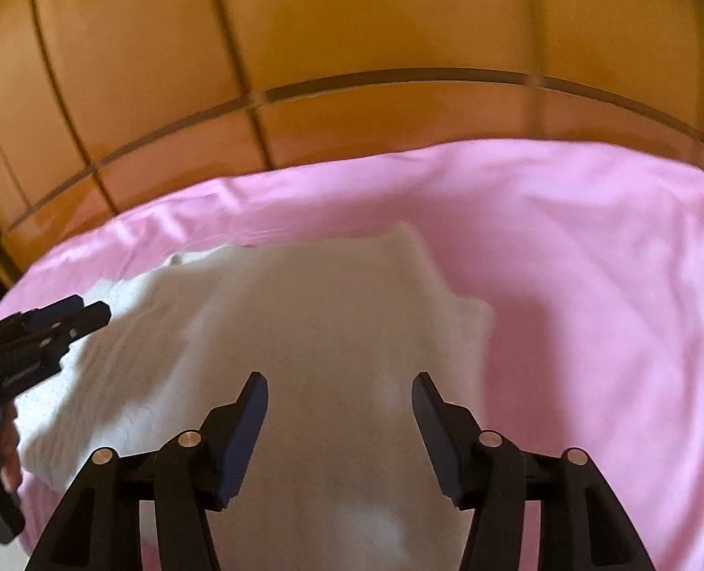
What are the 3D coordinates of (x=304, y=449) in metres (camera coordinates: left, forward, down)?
(0.023, 0.141, 0.081)

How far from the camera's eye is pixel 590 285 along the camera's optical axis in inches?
8.54

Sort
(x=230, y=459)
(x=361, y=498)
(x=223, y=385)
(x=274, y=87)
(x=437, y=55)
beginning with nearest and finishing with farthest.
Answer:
(x=230, y=459) < (x=361, y=498) < (x=223, y=385) < (x=437, y=55) < (x=274, y=87)

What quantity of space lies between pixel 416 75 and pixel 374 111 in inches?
2.93

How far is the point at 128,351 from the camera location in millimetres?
205

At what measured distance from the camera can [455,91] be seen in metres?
0.330

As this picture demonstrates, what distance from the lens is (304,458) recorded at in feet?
0.451

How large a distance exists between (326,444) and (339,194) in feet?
0.973

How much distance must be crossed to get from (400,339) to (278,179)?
0.326 metres

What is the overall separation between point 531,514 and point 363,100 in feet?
1.446

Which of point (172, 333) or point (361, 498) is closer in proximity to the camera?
point (361, 498)

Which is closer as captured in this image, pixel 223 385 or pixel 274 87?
pixel 223 385

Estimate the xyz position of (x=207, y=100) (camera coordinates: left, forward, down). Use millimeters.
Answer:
(205, 366, -272)

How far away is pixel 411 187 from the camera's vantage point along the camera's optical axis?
343mm

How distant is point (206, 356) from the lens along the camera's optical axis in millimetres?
191

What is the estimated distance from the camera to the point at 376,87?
34.3cm

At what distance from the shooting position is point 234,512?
0.386ft

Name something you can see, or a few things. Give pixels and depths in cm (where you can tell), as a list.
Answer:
- wooden headboard [366,25]
- pink bed [594,293]: 21.1 cm
- white knit garment [321,359]: 17.9 cm
